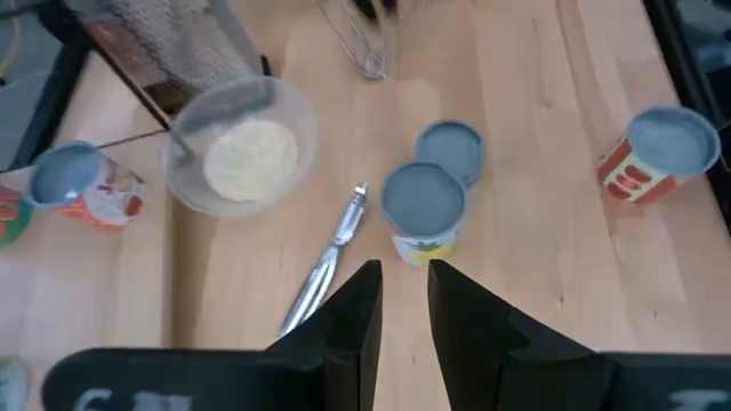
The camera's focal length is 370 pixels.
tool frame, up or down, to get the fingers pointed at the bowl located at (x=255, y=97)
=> Up.
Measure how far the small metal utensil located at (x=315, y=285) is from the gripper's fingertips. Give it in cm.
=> 23.9 cm.
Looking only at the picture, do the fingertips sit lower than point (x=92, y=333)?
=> No.
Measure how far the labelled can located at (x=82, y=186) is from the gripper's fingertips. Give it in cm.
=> 31.8 cm.
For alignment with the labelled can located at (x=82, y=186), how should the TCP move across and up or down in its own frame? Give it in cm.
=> Left by 24.9 cm, down by 3.1 cm.
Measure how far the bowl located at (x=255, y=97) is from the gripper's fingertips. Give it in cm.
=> 35.7 cm.
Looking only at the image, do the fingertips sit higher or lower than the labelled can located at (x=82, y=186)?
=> Lower.
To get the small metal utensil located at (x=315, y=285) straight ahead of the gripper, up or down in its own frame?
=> Down.
